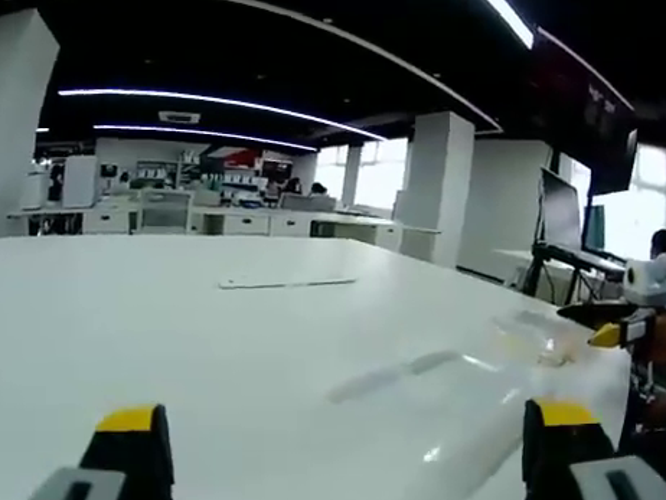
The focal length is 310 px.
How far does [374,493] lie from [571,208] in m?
1.153

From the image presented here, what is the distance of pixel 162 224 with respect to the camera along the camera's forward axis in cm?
207.1

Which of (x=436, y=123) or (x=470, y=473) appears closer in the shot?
(x=470, y=473)

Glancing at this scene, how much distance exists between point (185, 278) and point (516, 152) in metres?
5.292

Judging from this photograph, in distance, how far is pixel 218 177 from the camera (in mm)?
5586

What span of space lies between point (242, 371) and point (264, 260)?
0.511 metres

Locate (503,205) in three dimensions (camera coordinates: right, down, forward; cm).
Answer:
(281.6, -77.6, 444.0)

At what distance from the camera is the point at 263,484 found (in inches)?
5.67

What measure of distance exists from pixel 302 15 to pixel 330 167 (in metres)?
3.911

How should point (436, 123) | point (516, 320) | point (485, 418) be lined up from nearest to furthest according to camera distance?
1. point (485, 418)
2. point (516, 320)
3. point (436, 123)

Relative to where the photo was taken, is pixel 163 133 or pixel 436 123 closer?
pixel 436 123

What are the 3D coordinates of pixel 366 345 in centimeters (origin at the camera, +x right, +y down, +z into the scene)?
(4.2, 11.9, 36.8)

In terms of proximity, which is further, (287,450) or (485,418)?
(485,418)

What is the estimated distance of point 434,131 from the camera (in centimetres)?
427.5

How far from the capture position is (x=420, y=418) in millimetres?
227

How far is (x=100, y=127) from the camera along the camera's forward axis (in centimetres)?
467.0

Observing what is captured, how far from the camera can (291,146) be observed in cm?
614.0

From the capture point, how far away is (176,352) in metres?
0.283

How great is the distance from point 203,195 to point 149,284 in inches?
108.45

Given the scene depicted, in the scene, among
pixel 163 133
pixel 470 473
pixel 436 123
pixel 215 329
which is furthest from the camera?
pixel 163 133

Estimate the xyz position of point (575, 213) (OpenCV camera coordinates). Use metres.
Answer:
(0.912, -0.152, 0.873)

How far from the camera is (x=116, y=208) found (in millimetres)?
1859

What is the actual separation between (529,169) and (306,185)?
428.7 cm
